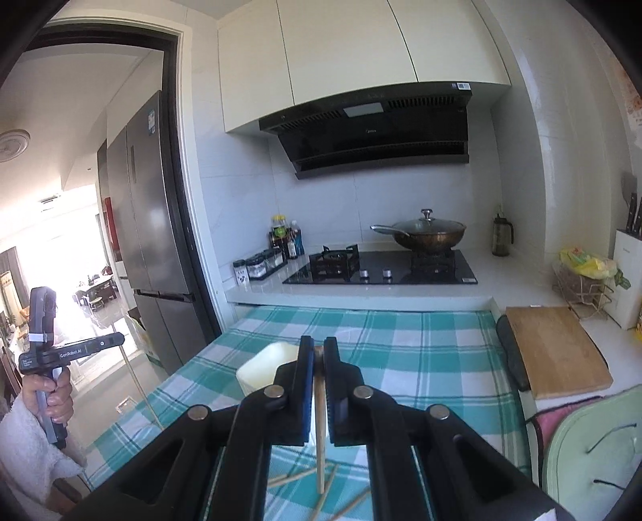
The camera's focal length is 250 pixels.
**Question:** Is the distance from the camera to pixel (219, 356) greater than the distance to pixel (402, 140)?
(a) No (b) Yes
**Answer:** a

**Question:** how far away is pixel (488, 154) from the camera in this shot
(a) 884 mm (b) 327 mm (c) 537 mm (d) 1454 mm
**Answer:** a

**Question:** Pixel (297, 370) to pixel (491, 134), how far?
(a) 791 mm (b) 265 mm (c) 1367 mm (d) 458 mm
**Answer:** c

